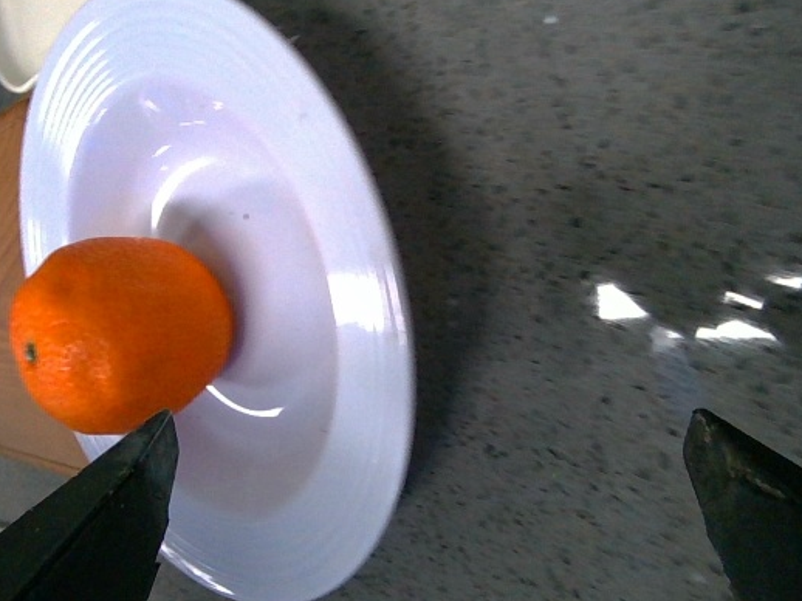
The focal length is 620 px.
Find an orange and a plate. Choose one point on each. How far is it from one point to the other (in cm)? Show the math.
Orange: pixel (121, 326), depth ≈ 19.5 cm
Plate: pixel (183, 126), depth ≈ 21.9 cm
Difference across the image ≈ 7.1 cm
Depth difference = 21.9 - 19.5 = 2.4 cm
Distance = sqrt(difference across the image^2 + depth difference^2) = sqrt(7.1^2 + 2.4^2) = 7.5 cm
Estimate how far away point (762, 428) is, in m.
0.135
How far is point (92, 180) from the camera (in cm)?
24.7
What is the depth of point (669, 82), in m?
0.133
